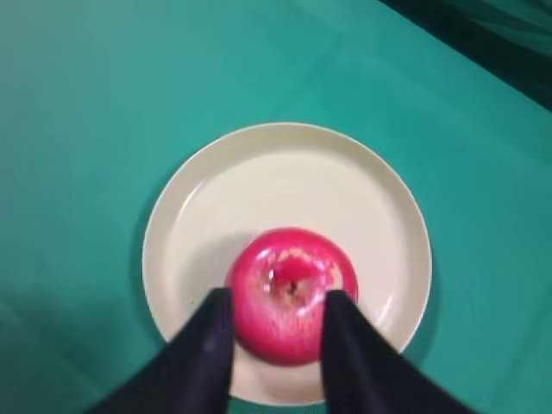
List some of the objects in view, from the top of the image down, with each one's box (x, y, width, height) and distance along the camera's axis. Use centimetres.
white plate: [142, 123, 289, 282]; 30.1 cm
red apple: [227, 228, 131, 138]; 21.9 cm

